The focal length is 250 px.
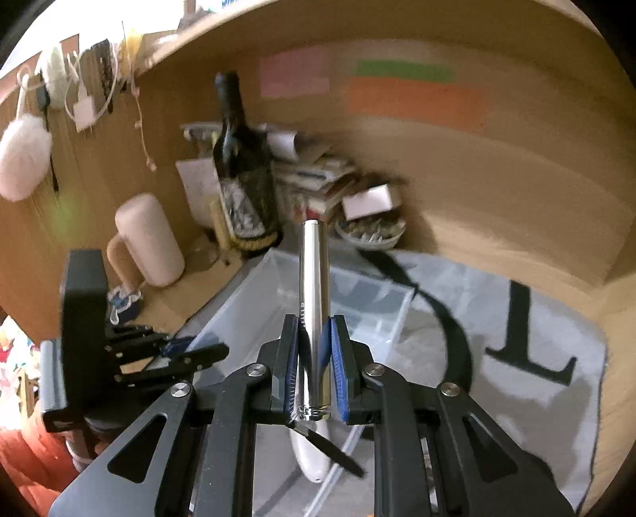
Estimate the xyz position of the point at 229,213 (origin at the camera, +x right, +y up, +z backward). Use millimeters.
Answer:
(-113, 69, -320)

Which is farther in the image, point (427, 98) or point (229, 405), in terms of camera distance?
point (427, 98)

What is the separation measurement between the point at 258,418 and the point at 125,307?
367 mm

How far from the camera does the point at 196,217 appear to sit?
1.459ft

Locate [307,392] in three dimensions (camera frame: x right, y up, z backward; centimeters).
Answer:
(-0.2, -5.9, -10.3)

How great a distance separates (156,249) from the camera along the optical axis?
331mm

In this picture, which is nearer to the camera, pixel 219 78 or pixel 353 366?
pixel 353 366

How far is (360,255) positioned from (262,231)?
0.143 meters

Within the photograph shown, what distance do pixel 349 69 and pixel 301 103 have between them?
110mm

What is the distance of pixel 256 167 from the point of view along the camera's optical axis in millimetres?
280

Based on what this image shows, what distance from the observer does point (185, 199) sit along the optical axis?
41.4cm

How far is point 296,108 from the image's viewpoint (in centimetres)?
37.3

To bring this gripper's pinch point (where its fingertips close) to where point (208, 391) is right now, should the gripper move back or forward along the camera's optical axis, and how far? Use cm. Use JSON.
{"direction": "back", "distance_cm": 5.7}

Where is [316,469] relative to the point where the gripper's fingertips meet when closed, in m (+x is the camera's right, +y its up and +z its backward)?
(0.003, -0.135, -0.023)

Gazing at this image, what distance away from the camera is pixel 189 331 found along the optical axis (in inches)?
11.52

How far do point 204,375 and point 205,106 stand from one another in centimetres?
45.5

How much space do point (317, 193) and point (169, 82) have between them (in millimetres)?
338

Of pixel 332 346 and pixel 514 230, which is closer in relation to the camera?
pixel 332 346

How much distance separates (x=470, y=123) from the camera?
24.0cm

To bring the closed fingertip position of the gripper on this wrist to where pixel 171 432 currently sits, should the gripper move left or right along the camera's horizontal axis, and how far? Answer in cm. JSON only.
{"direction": "left", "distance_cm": 4.0}

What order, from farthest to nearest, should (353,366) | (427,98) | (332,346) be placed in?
(427,98) > (332,346) > (353,366)

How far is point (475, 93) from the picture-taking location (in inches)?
8.15

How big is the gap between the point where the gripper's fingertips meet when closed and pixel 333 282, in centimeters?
13.2

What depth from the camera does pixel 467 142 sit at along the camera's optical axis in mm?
260

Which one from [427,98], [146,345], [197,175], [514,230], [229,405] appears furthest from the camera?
[197,175]

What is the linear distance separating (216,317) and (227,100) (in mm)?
243

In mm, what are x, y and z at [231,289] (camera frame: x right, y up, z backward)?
(-114, -37, -339)
